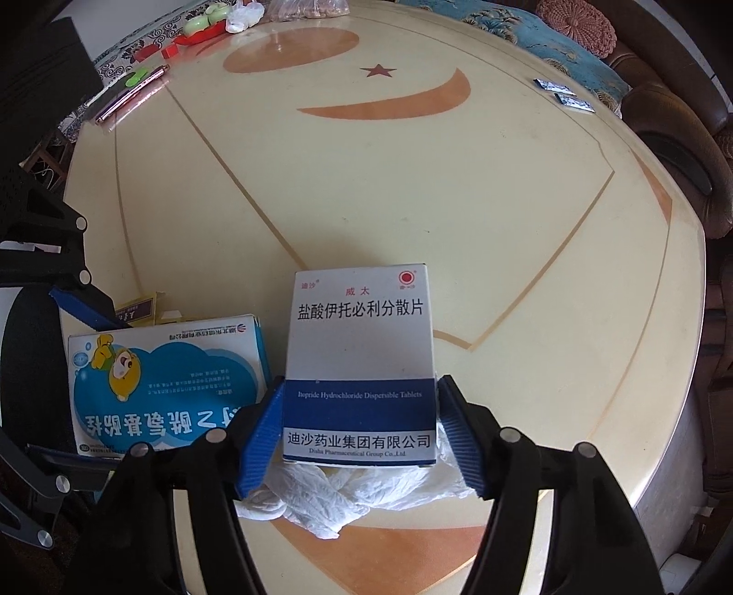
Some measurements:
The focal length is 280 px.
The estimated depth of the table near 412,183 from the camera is 166 mm.
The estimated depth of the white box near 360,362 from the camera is 105 mm.
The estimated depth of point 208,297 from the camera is 146 mm.
